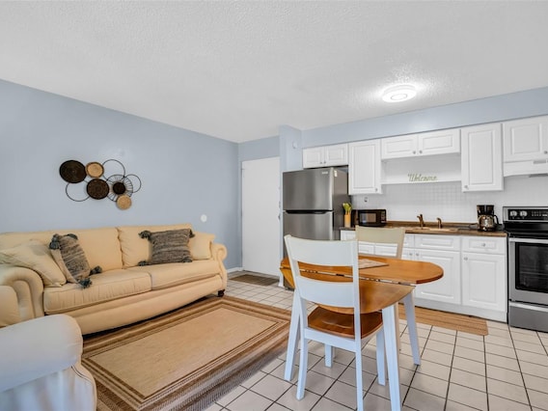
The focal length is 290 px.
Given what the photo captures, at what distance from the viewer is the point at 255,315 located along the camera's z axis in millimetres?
3103

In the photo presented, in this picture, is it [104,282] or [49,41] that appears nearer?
[49,41]

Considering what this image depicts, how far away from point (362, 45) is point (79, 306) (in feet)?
10.4

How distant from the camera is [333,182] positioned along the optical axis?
3826 mm

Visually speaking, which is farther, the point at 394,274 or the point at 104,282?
the point at 104,282

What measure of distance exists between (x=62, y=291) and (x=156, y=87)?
2.09m

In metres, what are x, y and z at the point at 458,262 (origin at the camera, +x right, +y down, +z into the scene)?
(2.00, 0.62, 3.09)

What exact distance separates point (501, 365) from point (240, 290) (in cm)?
291

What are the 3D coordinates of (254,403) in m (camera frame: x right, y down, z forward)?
(-0.12, 1.20, 1.74)

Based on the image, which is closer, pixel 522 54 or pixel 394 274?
pixel 394 274

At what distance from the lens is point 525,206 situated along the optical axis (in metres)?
3.12

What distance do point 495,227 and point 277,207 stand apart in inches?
117

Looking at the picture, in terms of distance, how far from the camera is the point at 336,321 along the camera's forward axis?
1788 millimetres

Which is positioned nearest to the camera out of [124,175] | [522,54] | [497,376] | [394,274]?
[394,274]

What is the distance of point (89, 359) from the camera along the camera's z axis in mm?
2243

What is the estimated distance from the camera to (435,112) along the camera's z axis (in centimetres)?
346

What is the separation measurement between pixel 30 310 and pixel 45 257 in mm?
449

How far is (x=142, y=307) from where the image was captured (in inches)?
114

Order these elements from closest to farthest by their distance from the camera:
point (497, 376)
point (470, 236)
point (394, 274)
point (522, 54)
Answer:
point (394, 274) → point (497, 376) → point (522, 54) → point (470, 236)

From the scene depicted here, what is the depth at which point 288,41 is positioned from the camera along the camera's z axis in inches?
83.7

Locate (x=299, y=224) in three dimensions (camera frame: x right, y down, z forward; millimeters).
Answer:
(364, 266, 4044)

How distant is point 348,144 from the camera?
411cm

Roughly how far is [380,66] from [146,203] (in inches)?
130
